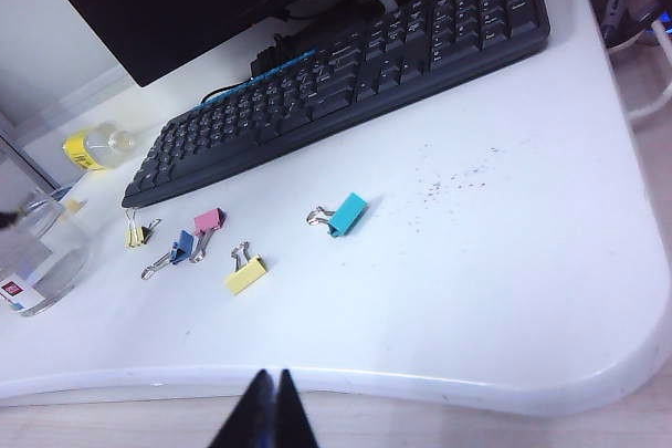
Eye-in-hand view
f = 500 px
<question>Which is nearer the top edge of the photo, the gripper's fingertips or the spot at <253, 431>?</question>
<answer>the gripper's fingertips</answer>
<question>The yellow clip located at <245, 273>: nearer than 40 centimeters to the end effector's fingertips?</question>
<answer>yes</answer>
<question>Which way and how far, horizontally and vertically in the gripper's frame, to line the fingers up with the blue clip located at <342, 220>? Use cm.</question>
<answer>right: 1.5 centimeters / down: 9.3 centimeters</answer>
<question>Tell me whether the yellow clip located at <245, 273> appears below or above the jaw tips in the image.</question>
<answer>above</answer>
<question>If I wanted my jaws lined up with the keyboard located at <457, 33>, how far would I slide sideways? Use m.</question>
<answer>right: 0.100 meters</answer>
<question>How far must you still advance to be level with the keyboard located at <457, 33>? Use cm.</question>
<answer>31.5 centimeters</answer>
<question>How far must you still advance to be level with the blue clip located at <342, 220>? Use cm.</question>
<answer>17.8 centimeters</answer>
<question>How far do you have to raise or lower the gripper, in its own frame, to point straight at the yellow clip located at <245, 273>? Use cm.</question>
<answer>down: 13.4 centimeters</answer>
